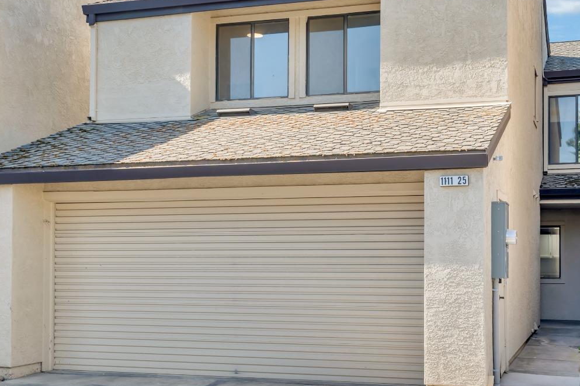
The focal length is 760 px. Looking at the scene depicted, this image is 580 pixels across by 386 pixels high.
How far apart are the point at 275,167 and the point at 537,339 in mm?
7633

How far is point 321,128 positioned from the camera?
1116 cm

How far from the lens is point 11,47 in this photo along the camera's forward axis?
576 inches

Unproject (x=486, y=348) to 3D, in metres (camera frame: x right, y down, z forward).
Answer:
(2.39, 1.89, 9.07)

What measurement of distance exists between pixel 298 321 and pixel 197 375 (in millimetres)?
1798

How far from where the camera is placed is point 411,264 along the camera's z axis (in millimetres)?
10095

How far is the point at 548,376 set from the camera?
35.1 ft

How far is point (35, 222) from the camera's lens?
38.7 feet

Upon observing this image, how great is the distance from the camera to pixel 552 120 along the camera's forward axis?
1753 centimetres

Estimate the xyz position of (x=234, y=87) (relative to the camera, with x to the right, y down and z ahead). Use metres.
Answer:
(-1.00, -1.90, 13.81)

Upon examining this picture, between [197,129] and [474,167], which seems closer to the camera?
[474,167]

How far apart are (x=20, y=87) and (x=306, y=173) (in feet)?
24.7

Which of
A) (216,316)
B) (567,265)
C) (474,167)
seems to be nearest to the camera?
(474,167)

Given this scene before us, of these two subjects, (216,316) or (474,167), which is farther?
(216,316)

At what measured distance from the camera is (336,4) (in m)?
12.9

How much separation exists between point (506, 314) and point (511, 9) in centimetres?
470

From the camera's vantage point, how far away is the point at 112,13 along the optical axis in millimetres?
13911

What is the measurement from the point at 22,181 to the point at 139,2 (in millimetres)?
4160

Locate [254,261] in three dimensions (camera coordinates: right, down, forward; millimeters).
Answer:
(-505, 991, 10981)

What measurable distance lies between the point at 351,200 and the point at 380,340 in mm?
1956

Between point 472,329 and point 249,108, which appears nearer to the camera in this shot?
point 472,329

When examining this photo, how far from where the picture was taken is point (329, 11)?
1310 cm

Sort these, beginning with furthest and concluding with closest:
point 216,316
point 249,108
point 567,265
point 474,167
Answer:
point 567,265
point 249,108
point 216,316
point 474,167
